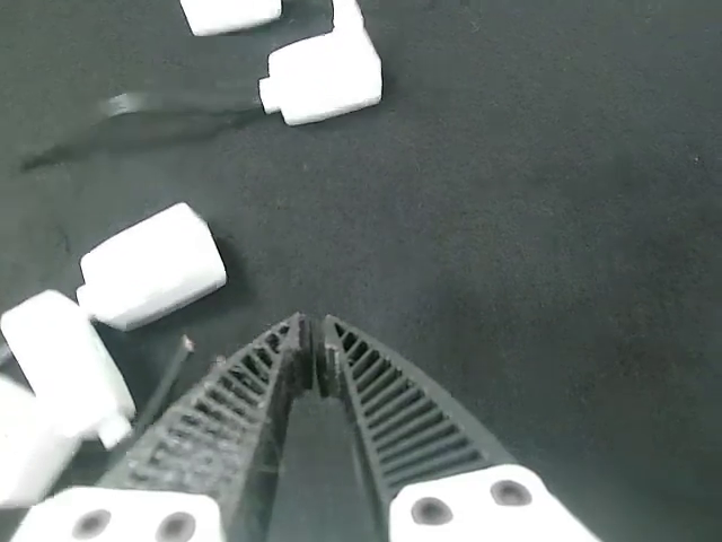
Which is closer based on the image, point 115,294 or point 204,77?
point 115,294

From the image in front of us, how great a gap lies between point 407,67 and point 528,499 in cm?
22.5

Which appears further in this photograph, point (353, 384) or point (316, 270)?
point (316, 270)

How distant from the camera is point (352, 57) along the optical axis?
0.231 meters

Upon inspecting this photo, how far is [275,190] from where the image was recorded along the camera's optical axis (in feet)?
0.761

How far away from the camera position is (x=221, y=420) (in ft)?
0.312

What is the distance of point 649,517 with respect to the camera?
0.547 feet

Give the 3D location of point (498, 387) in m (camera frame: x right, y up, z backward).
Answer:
(0.053, -0.046, -0.188)

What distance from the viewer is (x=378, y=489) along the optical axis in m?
0.082

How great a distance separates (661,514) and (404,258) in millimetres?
124

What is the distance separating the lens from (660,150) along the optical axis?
0.225m

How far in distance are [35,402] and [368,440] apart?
0.142 m

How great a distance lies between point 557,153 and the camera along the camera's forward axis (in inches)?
9.02

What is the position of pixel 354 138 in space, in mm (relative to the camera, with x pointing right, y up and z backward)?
(0, 59, -241)

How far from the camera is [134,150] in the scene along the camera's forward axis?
248 millimetres

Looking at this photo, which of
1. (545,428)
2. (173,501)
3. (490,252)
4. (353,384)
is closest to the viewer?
(173,501)

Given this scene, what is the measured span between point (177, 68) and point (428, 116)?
0.134 metres

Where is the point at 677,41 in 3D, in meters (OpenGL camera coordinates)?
(0.159, 0.109, -0.252)

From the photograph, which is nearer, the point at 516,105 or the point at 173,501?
the point at 173,501

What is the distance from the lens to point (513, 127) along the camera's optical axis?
0.777ft

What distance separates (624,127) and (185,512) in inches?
9.31

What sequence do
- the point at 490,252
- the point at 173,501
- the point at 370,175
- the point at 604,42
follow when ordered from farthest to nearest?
the point at 604,42 → the point at 370,175 → the point at 490,252 → the point at 173,501

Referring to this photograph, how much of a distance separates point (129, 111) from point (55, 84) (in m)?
0.049
